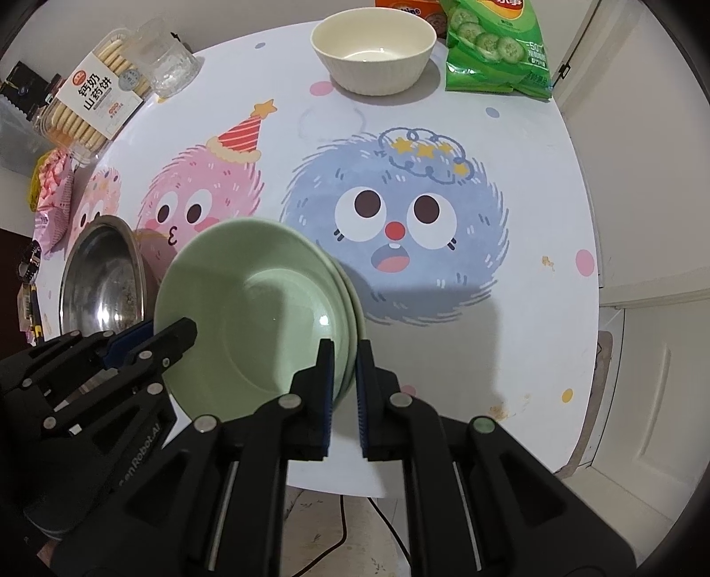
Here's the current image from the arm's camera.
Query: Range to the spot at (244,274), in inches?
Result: 6.3in
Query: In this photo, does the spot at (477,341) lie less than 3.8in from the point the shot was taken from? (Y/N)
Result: N
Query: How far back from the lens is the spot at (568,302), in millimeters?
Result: 172mm
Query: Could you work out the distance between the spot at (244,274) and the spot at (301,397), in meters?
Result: 0.103m
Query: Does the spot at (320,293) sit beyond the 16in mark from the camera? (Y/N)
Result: N
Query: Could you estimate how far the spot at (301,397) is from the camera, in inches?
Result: 3.1in
